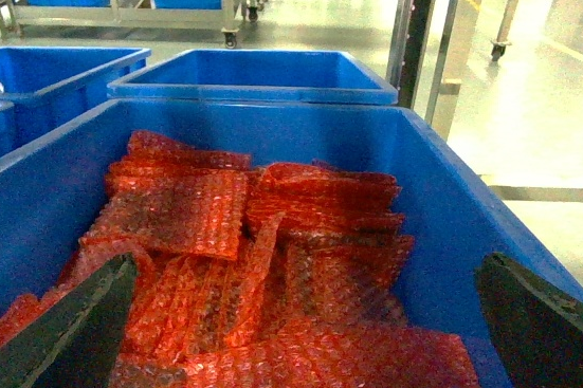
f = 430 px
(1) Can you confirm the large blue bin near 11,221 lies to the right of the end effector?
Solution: Nope.
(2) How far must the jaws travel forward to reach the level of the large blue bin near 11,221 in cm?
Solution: Approx. 16.2cm.
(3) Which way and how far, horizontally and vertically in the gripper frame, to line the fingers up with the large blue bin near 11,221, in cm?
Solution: Left 19.2cm / down 11.3cm.
